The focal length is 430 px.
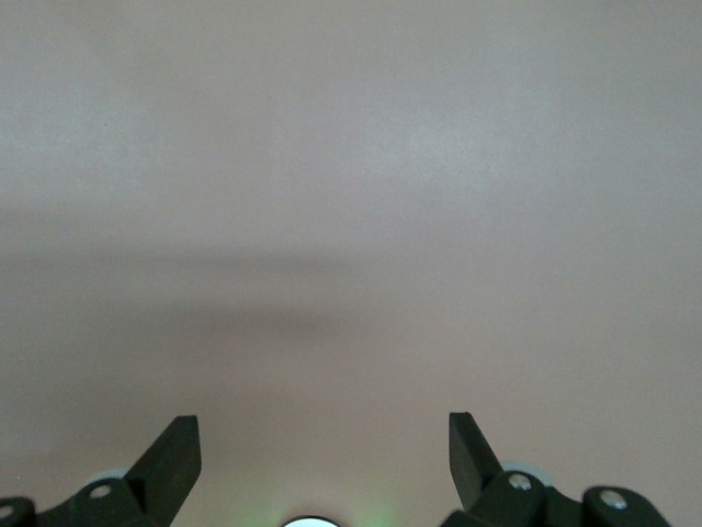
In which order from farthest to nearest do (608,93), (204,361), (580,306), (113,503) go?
(204,361) > (580,306) > (608,93) > (113,503)

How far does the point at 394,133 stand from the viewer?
59.9cm

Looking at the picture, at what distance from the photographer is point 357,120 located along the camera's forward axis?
599 mm

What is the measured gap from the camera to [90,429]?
70.1 centimetres

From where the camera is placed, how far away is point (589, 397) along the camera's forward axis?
0.65 metres

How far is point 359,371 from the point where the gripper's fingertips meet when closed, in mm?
509

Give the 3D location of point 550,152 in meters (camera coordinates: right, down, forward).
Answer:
(0.276, -0.159, 0.594)

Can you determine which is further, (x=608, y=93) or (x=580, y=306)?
(x=580, y=306)

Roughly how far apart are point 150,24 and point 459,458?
0.68m

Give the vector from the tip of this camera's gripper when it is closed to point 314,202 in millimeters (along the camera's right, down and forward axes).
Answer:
(-47, -151, 457)

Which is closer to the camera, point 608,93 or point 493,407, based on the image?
point 608,93

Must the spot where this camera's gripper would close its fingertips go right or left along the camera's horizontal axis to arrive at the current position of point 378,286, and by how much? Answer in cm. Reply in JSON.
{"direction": "right", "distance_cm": 4.8}

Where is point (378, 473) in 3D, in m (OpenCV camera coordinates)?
(0.041, 0.341, 0.691)

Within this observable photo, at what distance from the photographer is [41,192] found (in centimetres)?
63.6

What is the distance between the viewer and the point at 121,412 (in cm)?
69.3

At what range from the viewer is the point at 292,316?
65.2cm

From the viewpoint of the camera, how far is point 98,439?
27.70 inches

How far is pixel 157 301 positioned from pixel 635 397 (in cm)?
75.5

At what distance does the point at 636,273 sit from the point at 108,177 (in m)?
0.79

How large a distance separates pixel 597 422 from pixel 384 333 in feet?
1.19

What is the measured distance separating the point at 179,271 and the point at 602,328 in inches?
25.46

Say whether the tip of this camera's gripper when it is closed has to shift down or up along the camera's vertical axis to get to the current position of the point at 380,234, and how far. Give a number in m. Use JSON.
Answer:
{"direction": "up", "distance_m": 0.105}

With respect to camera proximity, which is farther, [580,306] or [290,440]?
[290,440]

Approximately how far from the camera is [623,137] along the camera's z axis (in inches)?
23.08

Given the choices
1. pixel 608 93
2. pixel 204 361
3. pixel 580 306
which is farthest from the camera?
pixel 204 361

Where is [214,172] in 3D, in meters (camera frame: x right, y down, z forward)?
(-0.204, -0.135, 0.620)

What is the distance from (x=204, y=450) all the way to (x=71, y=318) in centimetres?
30.0
